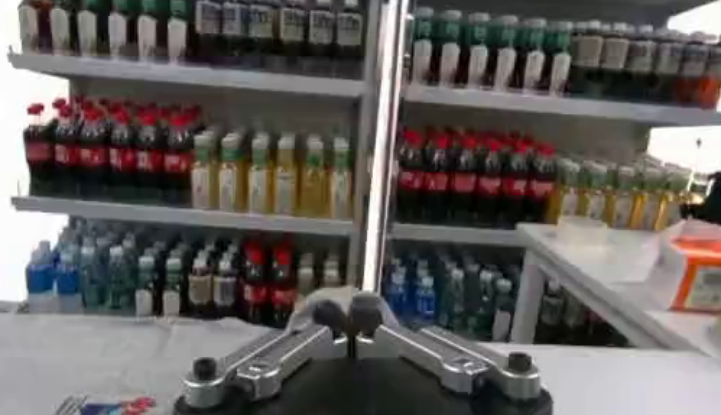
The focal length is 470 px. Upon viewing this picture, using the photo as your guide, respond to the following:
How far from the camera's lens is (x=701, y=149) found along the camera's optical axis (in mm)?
1488

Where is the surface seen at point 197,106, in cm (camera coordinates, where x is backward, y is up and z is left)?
(-135.5, 29.5, 47.8)

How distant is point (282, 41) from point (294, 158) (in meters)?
0.29

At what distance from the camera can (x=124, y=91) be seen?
142.4cm

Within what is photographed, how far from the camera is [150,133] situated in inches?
45.81

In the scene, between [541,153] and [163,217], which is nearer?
[163,217]

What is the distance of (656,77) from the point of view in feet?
4.24

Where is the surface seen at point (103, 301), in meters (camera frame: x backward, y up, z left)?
(-1.225, -0.253, 0.694)

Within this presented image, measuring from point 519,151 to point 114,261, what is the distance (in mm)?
1108

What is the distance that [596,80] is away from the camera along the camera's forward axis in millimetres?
1287

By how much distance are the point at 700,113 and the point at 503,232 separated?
23.45 inches

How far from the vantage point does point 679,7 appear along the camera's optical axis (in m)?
1.41

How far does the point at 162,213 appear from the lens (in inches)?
45.80

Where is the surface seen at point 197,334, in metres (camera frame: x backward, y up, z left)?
(-0.476, -0.131, 0.169)

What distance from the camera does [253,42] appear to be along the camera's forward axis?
46.09 inches

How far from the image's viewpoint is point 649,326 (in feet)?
2.20

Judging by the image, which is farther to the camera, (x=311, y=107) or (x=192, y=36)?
(x=311, y=107)

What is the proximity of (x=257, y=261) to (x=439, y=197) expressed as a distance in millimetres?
512

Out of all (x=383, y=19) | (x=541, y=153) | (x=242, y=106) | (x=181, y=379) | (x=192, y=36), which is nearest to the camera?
(x=181, y=379)

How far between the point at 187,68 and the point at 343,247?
64.6 cm

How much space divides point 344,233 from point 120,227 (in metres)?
0.68

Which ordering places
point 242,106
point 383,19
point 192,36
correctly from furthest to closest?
point 242,106 > point 192,36 > point 383,19

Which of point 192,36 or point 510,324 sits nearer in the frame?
point 192,36
